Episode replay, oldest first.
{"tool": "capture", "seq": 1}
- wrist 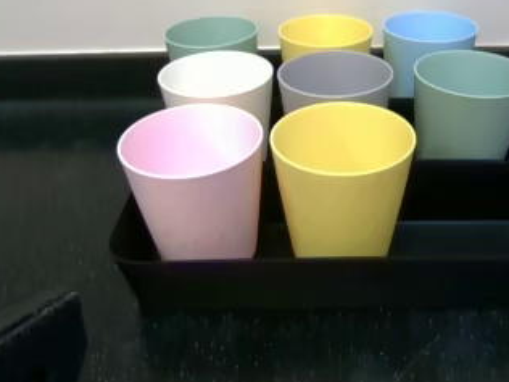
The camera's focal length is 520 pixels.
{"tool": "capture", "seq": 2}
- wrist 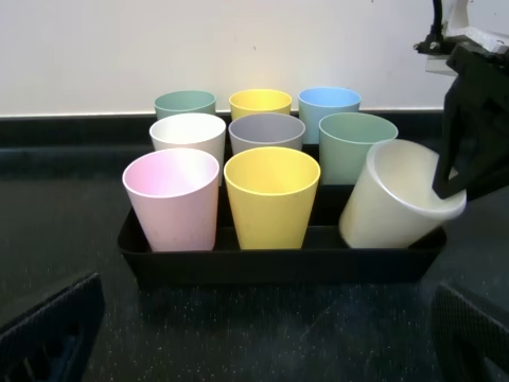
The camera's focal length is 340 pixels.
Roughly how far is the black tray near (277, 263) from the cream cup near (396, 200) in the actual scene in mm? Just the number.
101

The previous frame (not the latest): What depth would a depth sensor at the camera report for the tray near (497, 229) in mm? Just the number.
331

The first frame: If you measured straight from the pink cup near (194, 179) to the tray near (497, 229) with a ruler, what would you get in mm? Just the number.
206

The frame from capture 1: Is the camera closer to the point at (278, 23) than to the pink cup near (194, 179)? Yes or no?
No.

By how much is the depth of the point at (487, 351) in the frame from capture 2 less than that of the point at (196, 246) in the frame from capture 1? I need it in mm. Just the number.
220

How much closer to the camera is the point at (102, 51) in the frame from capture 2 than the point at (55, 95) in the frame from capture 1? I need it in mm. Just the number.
81

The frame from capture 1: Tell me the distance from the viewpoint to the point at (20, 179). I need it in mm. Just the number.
432

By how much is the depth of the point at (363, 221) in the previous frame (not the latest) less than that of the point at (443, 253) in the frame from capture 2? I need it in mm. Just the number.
59

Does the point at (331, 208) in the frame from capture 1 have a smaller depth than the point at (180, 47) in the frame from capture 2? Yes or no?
Yes.

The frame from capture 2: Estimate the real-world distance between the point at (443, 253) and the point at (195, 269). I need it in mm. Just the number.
228

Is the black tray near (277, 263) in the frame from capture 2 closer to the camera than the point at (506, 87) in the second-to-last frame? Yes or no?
Yes.

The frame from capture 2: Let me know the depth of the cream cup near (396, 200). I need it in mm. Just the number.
246

